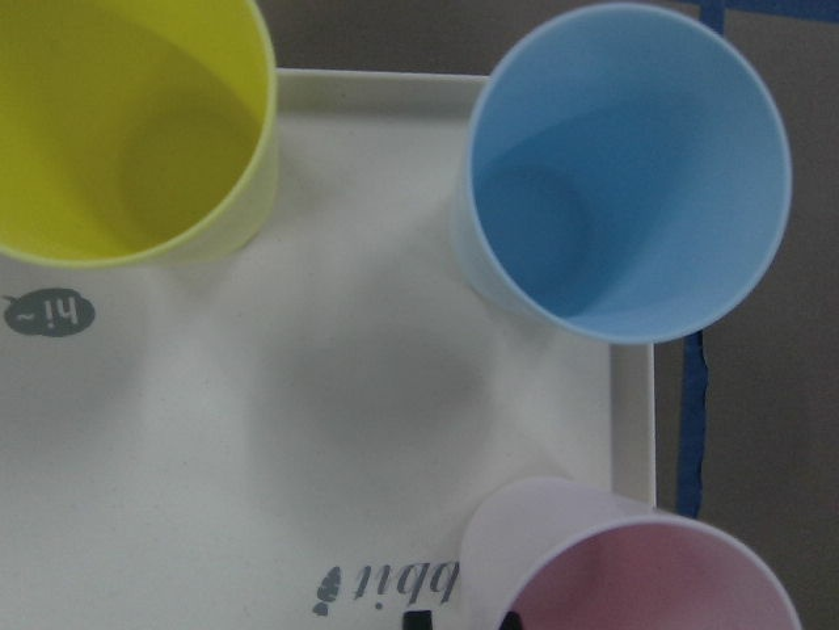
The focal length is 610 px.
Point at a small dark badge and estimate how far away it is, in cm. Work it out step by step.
Pixel: (45, 311)
Edge pixels: (49, 289), (49, 336)
Span in the image = 336 − 289 = 47 px
Real span ≈ 1.6 cm
Distance = focal length × real span / span in the image = 610 × 1.6 / 47 = 20.8 cm
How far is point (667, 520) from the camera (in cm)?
13.5
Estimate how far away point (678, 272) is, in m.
0.165
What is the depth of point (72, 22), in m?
0.153
